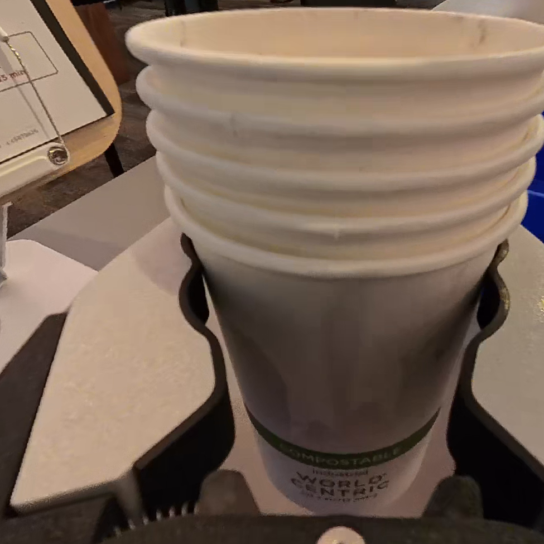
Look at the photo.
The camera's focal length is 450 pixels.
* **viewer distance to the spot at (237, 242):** 8.5 cm
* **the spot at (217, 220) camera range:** 8.5 cm
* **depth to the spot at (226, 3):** 458.5 cm
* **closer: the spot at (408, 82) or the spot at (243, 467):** the spot at (408, 82)
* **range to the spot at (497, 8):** 114.2 cm
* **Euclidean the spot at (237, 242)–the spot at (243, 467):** 23.1 cm
